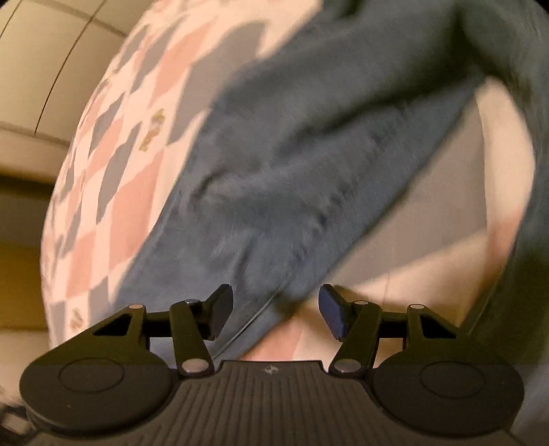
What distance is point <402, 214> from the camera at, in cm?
15.1
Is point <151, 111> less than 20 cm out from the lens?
No
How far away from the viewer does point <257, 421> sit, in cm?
4.1
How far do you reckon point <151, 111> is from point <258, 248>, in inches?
13.1
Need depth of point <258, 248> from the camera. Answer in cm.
19.4
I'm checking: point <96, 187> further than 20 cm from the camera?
Yes
